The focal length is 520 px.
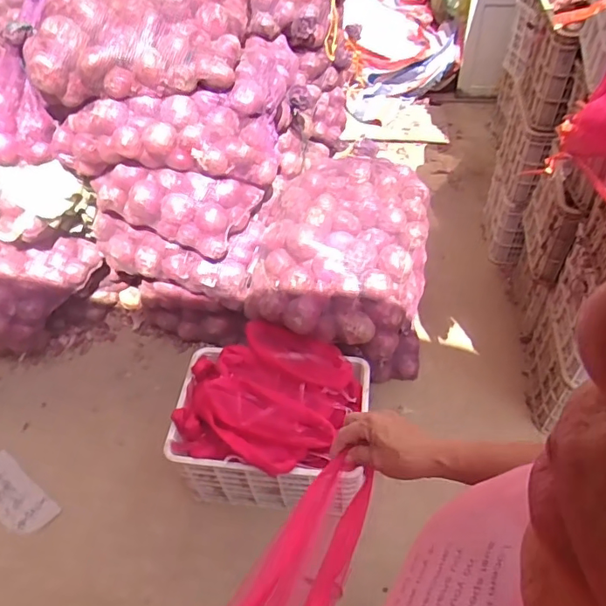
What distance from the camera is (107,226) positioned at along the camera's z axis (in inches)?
65.37

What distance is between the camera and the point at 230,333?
5.862 feet

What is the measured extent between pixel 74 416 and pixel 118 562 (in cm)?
49.3

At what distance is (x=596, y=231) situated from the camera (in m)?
1.202

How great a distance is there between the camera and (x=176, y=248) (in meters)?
1.522

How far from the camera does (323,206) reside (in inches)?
56.95

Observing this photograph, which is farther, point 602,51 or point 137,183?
point 137,183

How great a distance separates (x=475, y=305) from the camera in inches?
72.47

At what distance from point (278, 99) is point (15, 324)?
1.060 meters

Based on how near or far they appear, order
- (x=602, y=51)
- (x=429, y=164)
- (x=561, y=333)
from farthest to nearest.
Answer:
1. (x=429, y=164)
2. (x=561, y=333)
3. (x=602, y=51)

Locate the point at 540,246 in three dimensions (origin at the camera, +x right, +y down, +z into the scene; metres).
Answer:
(0.675, -0.160, 1.492)

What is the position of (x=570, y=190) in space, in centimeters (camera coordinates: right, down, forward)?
(69.2, -29.0, 135.5)

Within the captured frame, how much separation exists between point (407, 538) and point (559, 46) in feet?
4.728

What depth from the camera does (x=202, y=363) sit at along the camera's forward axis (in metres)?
1.447

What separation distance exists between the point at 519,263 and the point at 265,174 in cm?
97.0

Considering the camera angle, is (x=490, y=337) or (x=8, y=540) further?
(x=490, y=337)

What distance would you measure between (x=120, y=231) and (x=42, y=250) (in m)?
0.249

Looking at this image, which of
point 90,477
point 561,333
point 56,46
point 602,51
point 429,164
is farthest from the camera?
point 429,164

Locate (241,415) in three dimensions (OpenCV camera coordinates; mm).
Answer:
(-156, 284, 1326)

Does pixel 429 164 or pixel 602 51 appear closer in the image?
pixel 602 51

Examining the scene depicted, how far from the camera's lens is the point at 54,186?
1.535m

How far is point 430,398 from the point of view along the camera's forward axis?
1.669 m

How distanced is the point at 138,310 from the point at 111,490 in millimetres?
647
